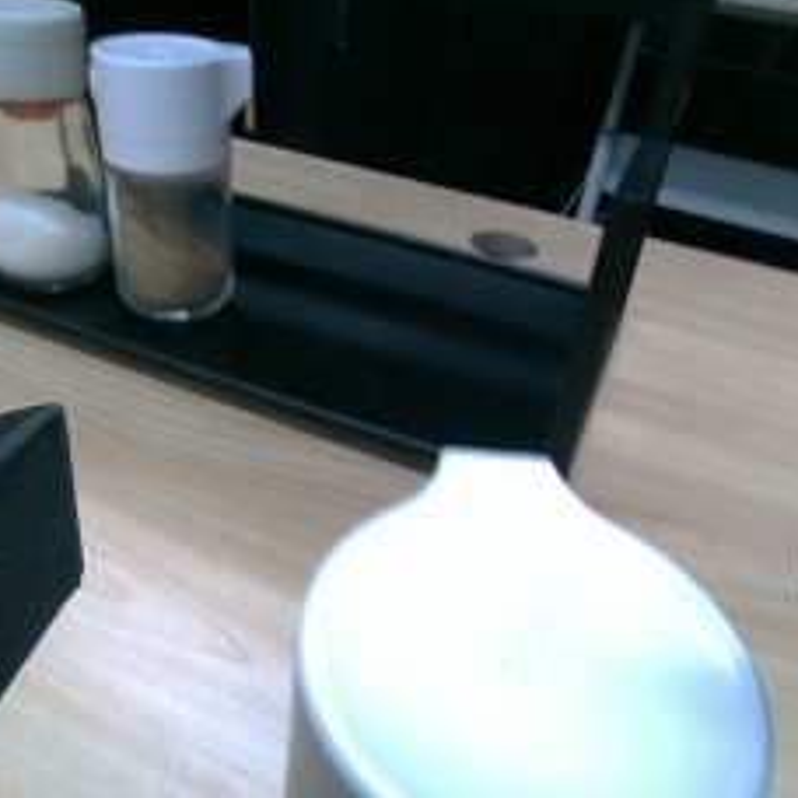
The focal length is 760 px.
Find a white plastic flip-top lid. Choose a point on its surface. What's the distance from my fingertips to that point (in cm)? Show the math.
Where the fingertips would meet: pixel (433, 422), depth ≈ 11.2 cm
White plastic flip-top lid: pixel (526, 666), depth ≈ 9.5 cm
Forward = object depth − fingertip depth = 9.5 − 11.2 = -1.7 cm
Right of the fingertips ≈ 1.0 cm
Down from the fingertips ≈ 3.0 cm
Distance = √(forward² + right² + down²) = √((-1.7)² + 1.0² + 3.0²) = 3.6 cm
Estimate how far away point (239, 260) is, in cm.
45.4
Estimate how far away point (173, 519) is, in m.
0.289
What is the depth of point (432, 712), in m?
0.089
